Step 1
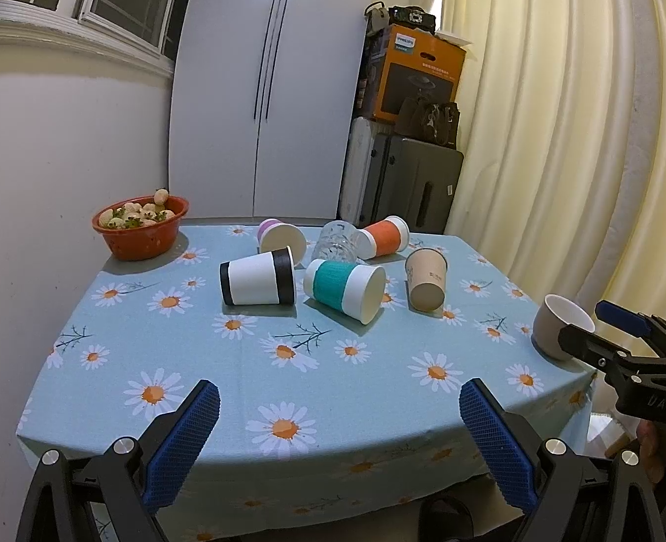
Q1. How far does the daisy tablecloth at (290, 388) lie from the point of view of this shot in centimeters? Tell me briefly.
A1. Approximately 28.0cm.

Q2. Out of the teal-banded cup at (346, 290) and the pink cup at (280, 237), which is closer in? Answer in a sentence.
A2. Pretty sure it's the teal-banded cup.

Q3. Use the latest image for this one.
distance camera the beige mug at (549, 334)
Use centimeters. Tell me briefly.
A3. 35.3cm, roughly.

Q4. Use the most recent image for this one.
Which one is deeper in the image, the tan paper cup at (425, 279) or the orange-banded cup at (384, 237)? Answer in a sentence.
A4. I think the orange-banded cup.

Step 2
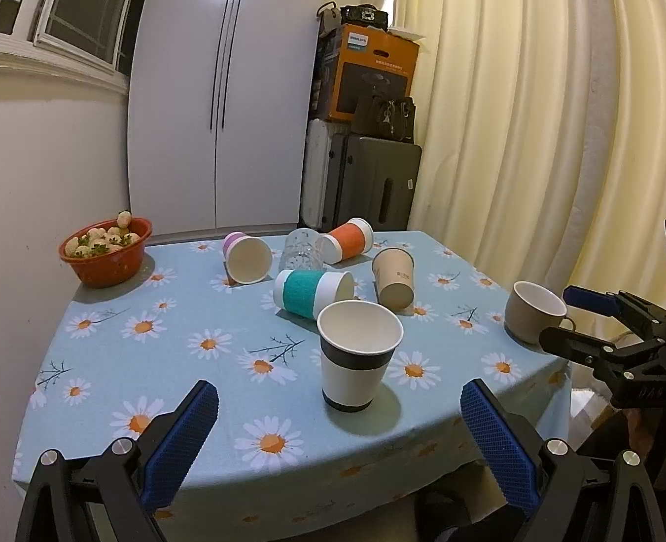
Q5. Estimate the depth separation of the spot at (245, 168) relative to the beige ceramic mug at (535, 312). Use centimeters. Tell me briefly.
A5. Roughly 123.8cm.

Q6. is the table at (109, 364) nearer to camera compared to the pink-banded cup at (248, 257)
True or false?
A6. True.

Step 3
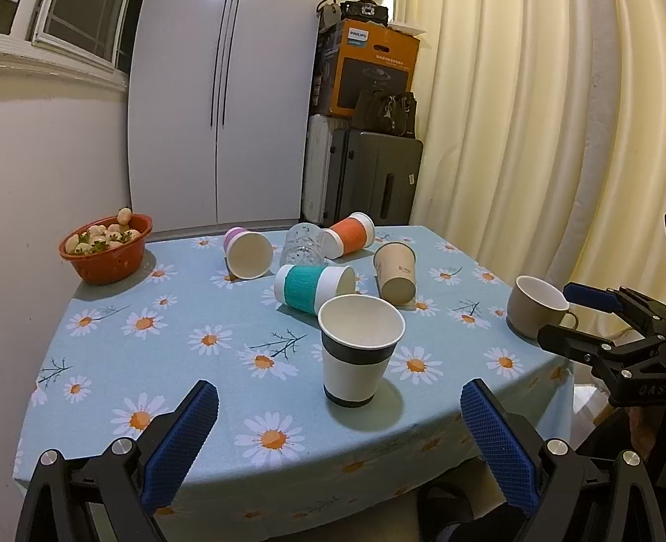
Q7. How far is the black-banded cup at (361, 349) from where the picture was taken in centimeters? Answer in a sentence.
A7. It's 22.7cm away.

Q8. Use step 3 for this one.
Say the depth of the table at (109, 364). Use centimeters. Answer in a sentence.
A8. I'd estimate 27.3cm.

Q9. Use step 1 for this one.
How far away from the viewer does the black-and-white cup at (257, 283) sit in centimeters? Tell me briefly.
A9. Maybe 36.1cm.

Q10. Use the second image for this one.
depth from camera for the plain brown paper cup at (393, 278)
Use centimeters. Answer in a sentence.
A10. The plain brown paper cup at (393, 278) sits about 43.0cm away.

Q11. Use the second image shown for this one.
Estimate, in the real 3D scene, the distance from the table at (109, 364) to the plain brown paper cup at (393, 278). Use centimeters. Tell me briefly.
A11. About 39.6cm, straight-line.

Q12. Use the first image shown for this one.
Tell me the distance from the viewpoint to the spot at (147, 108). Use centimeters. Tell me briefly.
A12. Roughly 106.2cm from the viewpoint.

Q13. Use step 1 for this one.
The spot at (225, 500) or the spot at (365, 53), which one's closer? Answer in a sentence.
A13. The spot at (225, 500) is closest.

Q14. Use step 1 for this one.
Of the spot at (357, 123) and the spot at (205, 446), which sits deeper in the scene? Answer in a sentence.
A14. I think the spot at (357, 123).

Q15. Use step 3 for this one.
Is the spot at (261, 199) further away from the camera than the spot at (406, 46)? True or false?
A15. True.

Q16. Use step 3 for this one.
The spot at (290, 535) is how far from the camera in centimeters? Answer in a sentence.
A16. The depth is 43.4cm.

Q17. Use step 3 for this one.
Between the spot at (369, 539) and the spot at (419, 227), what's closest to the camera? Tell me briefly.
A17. Should be the spot at (369, 539).

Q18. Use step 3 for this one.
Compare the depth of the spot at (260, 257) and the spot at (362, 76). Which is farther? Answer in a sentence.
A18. The spot at (362, 76) is the more distant one.

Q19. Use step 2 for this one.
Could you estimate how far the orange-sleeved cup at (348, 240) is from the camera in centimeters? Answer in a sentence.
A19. It's about 55.2cm away.

